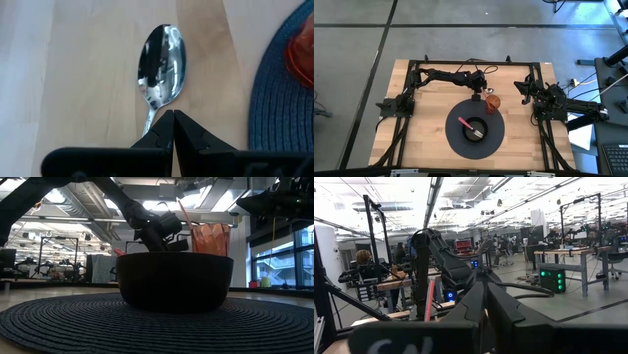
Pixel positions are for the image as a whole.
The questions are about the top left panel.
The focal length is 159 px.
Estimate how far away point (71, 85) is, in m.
0.15
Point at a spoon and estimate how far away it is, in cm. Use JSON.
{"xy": [162, 64], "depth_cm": 13.3}
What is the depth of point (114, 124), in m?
0.14
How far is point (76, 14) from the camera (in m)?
0.18
